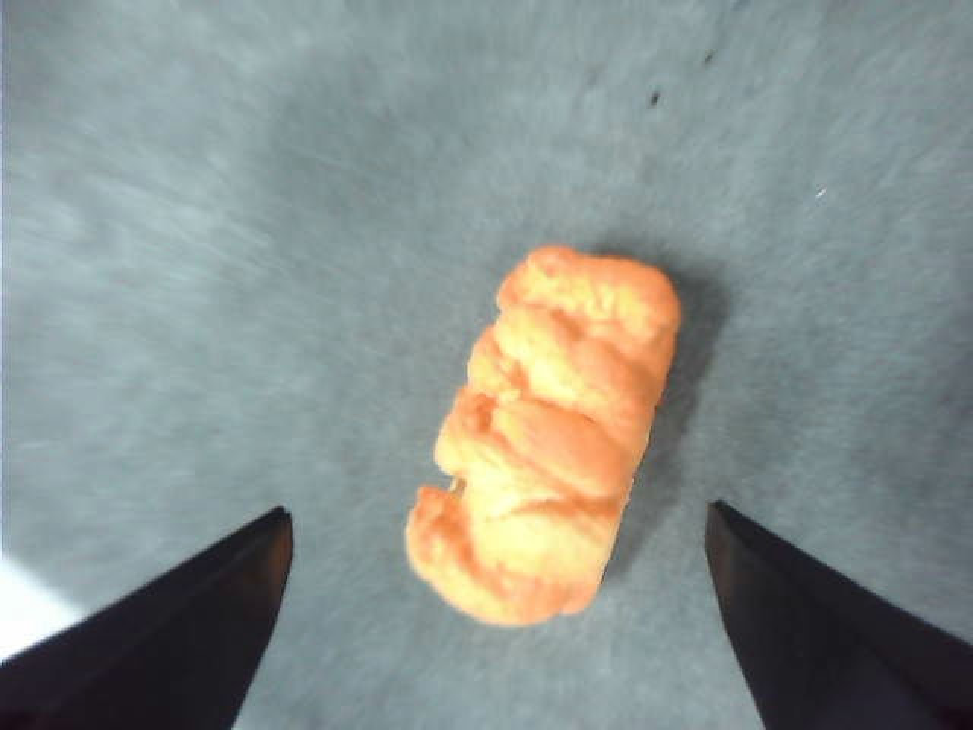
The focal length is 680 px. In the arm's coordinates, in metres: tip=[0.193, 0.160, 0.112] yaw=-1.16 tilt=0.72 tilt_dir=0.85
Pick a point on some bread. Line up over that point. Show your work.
Bread: at (549, 434)
Going straight down, the gripper lands at: (584, 536)
Gap right in the image ≈ -0.008 m
Gap up in the image ≈ 0.026 m
Image right, in the arm's axes = (cos(yaw), sin(yaw)) = (cos(-1.16), sin(-1.16)) = (0.399, -0.917)
Image up, in the arm's axes = (-sin(yaw), cos(yaw)) = (0.917, 0.399)
Move = gap right × image right + gap up × image up = -0.008 × (0.399, -0.917) + 0.026 × (0.917, 0.399) = (0.021, 0.018) m
Target = tip + move = (0.193, 0.160) + (0.021, 0.018) = (0.214, 0.178) m
Distance to move = √(0.021² + 0.018²) = 0.028 m
Lined up already (within 0.02 m)? 0.028 ≥ 0.02, so no
